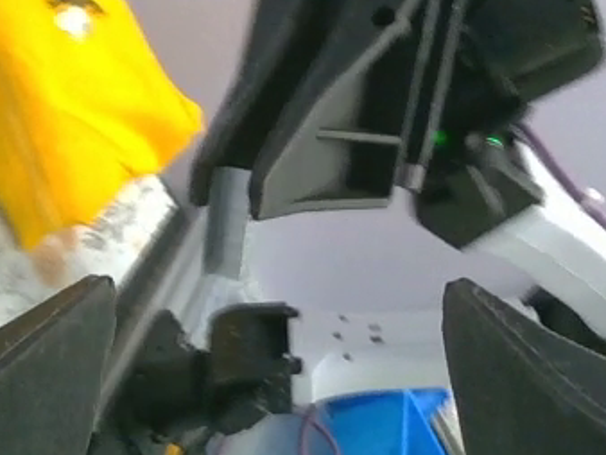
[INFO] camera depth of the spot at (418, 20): 0.23 m
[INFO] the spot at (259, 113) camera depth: 0.21 m
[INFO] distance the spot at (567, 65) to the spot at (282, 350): 0.30 m
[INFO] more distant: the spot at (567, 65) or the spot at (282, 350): the spot at (282, 350)
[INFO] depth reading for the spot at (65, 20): 0.55 m
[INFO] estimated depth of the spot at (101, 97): 0.58 m
